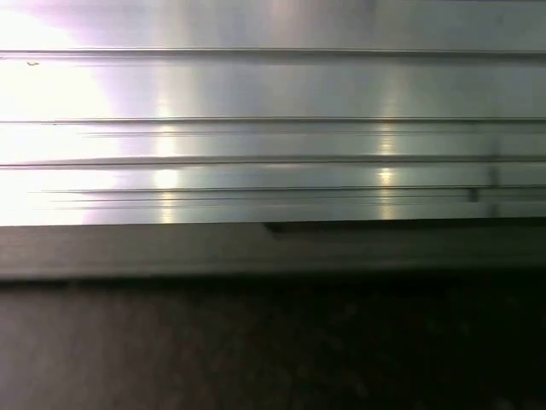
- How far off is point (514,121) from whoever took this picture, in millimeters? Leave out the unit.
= 197
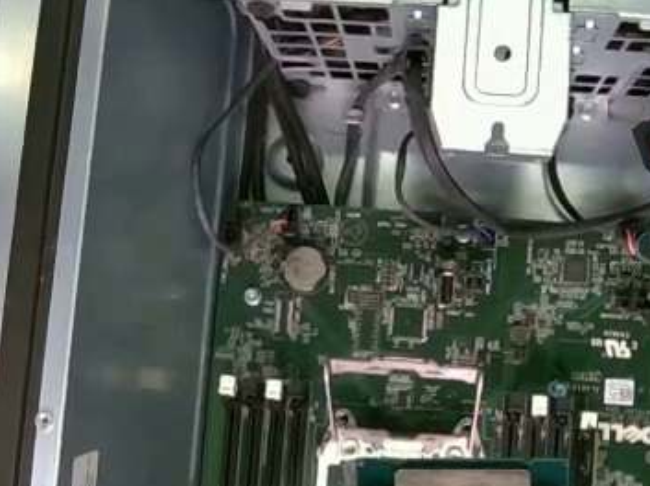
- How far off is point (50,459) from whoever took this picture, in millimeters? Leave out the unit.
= 191
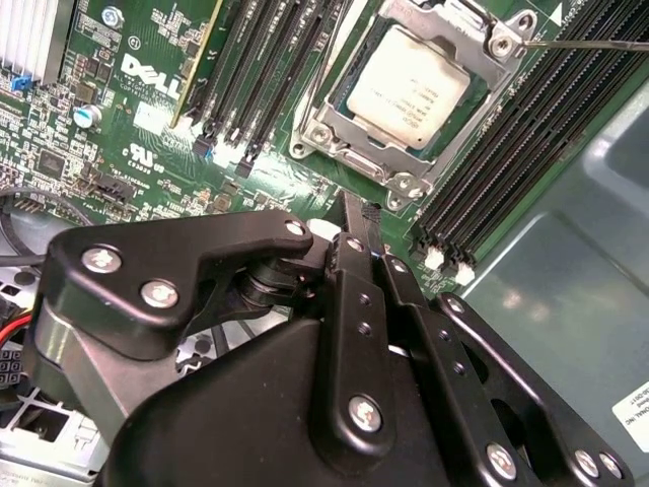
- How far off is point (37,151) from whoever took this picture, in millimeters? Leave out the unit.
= 192
